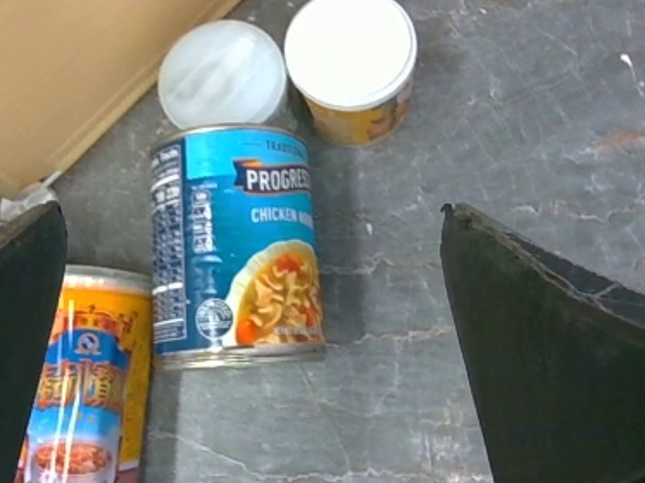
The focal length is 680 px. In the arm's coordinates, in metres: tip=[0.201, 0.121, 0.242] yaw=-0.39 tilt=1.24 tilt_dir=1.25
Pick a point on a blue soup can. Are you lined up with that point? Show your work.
Blue soup can: at (233, 244)
Where the gripper would land if lowered vertically: (322, 313)
Error right in the image ≈ -0.037 m
Error up in the image ≈ 0.029 m
Image right, in the arm's axes = (cos(yaw), sin(yaw)) = (cos(-0.39), sin(-0.39)) = (0.925, -0.380)
Image up, in the arm's axes = (-sin(yaw), cos(yaw)) = (0.380, 0.925)
Move = error right × image right + error up × image up = -0.037 × (0.925, -0.380) + 0.029 × (0.380, 0.925) = (-0.023, 0.041) m
Target = tip + move = (0.201, 0.121) + (-0.023, 0.041) = (0.178, 0.162) m
Length of the move = √((-0.023)² + 0.041²) = 0.047 m
Lined up (within 0.02 m)? 0.047 ≥ 0.02, so no
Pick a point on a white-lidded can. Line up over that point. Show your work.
White-lidded can: at (350, 54)
Where the gripper would land if lowered vertically: (322, 313)
Error right in the image ≈ 0.020 m
Error up in the image ≈ 0.124 m
Image right, in the arm's axes = (cos(yaw), sin(yaw)) = (cos(-0.39), sin(-0.39)) = (0.925, -0.380)
Image up, in the arm's axes = (-sin(yaw), cos(yaw)) = (0.380, 0.925)
Move = error right × image right + error up × image up = 0.020 × (0.925, -0.380) + 0.124 × (0.380, 0.925) = (0.066, 0.107) m
Target = tip + move = (0.201, 0.121) + (0.066, 0.107) = (0.267, 0.228) m
Length of the move = √(0.066² + 0.107²) = 0.126 m
Lined up already (within 0.02 m)? 0.126 ≥ 0.02, so no
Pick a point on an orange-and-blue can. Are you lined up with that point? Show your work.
Orange-and-blue can: at (76, 423)
Where the gripper would land if lowered vertically: (322, 313)
Error right in the image ≈ -0.116 m
Error up in the image ≈ -0.049 m
Image right, in the arm's axes = (cos(yaw), sin(yaw)) = (cos(-0.39), sin(-0.39)) = (0.925, -0.380)
Image up, in the arm's axes = (-sin(yaw), cos(yaw)) = (0.380, 0.925)
Move = error right × image right + error up × image up = -0.116 × (0.925, -0.380) + (-0.049) × (0.380, 0.925) = (-0.126, -0.001) m
Target = tip + move = (0.201, 0.121) + (-0.126, -0.001) = (0.075, 0.120) m
Length of the move = √((-0.126)² + (-0.001)²) = 0.126 m
Lined up (within 0.02 m)? 0.126 ≥ 0.02, so no
